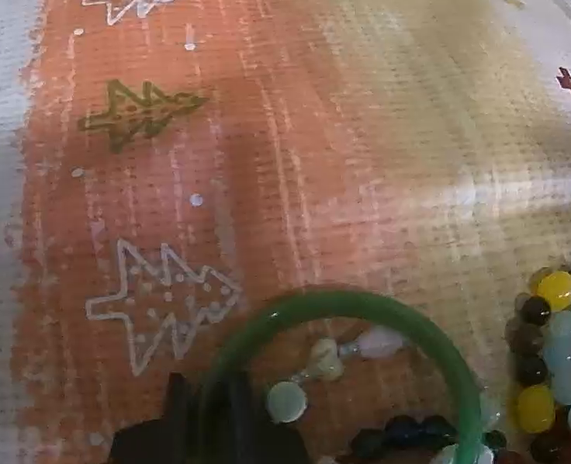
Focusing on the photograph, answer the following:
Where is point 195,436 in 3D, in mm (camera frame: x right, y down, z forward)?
(-21, 49, 105)

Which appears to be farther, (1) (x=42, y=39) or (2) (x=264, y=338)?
(1) (x=42, y=39)

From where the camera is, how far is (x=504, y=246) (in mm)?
144

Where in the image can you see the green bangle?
[362,306]

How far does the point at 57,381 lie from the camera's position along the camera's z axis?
4.20 inches

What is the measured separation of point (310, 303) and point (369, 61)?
100 millimetres

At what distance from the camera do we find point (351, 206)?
0.14 metres

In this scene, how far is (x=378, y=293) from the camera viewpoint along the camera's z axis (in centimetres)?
13.1

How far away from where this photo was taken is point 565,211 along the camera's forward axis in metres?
0.15

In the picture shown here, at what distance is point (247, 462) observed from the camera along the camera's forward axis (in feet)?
0.26

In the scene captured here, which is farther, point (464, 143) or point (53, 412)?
point (464, 143)

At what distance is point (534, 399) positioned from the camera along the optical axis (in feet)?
0.39

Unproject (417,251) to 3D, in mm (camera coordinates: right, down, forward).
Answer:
(40, 5, 139)

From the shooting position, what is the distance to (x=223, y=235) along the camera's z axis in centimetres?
13.3

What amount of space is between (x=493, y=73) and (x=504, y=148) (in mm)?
43

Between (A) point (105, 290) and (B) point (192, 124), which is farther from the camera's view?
(B) point (192, 124)

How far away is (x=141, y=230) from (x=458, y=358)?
94 millimetres

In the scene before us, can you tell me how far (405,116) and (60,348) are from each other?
133 mm
